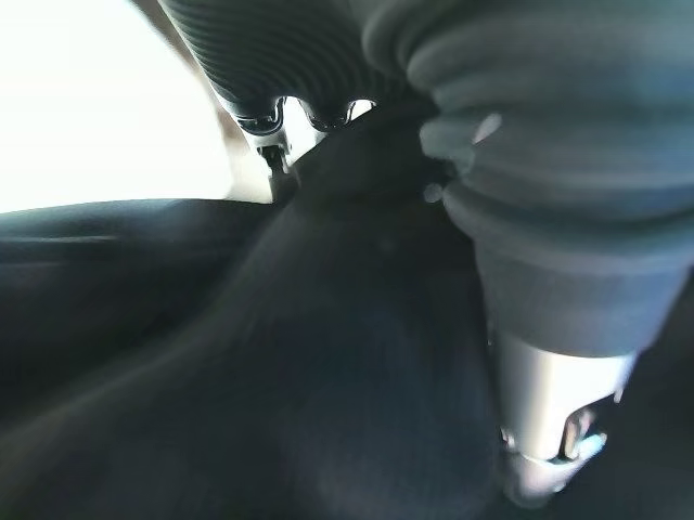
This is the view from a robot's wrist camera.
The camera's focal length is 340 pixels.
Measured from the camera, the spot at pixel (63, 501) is 0.059 meters away.
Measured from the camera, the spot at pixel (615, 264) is 0.046 meters away.
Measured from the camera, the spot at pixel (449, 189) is 0.063 meters away.
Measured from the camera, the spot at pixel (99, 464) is 0.062 meters away.
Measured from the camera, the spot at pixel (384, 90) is 0.081 meters away.
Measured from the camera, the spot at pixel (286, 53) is 0.074 meters away.
